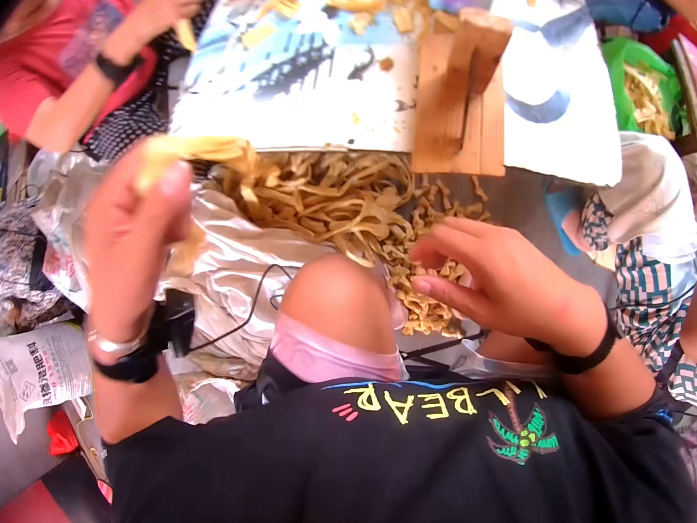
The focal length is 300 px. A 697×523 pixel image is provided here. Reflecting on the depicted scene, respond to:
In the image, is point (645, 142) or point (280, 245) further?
point (280, 245)

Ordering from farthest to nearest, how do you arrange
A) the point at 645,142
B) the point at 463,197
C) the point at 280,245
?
the point at 463,197 > the point at 280,245 > the point at 645,142

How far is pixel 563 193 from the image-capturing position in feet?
2.143

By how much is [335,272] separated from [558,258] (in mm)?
694

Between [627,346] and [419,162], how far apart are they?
271mm

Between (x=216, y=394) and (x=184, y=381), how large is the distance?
0.102 m

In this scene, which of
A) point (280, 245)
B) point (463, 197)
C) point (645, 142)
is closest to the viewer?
point (645, 142)

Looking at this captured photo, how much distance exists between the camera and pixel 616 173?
0.800ft

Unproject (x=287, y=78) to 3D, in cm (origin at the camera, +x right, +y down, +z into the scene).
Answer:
(-8.0, -21.8, 31.0)

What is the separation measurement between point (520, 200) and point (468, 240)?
0.651m

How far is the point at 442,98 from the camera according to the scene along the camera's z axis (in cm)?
24.8

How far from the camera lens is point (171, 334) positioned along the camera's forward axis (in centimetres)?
22.8

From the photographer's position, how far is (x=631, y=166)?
30.0 cm

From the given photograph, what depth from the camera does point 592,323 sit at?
17.1 centimetres

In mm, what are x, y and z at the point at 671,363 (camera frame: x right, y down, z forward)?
(608, 184, 293)

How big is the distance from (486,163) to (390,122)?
0.110 meters

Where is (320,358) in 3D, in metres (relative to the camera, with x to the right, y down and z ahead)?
(-0.033, 0.108, 0.326)

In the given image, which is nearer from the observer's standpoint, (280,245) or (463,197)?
(280,245)

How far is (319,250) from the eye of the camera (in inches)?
25.95

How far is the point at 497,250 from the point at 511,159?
0.479 feet

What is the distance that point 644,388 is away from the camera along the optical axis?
0.537 feet

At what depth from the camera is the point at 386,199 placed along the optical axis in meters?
0.715
